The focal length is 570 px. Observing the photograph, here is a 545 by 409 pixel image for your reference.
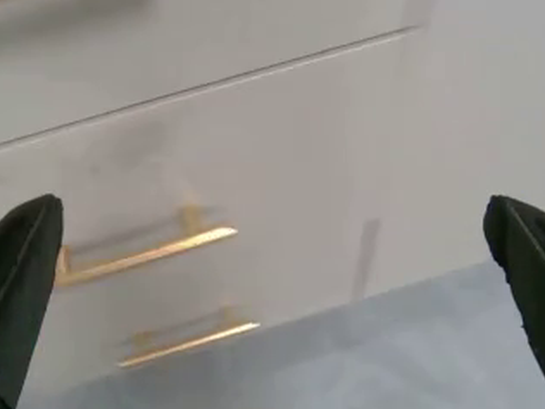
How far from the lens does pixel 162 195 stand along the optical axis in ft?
1.446

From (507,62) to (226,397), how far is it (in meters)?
0.571

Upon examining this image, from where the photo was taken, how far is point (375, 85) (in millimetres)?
429

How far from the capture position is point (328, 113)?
0.434m

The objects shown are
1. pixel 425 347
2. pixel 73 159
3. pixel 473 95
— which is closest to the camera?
pixel 73 159

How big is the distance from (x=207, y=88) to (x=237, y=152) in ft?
0.248

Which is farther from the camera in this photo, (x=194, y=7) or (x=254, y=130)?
(x=254, y=130)

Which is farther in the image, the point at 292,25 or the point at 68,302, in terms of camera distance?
the point at 68,302

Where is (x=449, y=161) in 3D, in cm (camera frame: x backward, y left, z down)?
(-57.1, -17.3, -4.2)

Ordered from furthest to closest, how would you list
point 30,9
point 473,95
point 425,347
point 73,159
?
point 425,347
point 473,95
point 73,159
point 30,9

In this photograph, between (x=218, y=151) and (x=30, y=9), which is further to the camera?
(x=218, y=151)

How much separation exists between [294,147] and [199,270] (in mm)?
184

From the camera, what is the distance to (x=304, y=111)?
1.384 ft

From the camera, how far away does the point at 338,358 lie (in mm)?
816

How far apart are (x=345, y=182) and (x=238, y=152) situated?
0.442ft

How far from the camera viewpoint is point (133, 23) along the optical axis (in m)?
0.304

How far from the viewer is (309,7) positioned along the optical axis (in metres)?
0.345

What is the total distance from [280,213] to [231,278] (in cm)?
11.9

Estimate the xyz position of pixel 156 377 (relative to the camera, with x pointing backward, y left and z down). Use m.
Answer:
(-0.821, 0.174, 0.257)

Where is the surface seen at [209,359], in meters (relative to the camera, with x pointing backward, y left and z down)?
(-0.828, 0.095, 0.231)

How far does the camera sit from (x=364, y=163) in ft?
1.692

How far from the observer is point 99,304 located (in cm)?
55.5

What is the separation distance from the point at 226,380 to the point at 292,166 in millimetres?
448
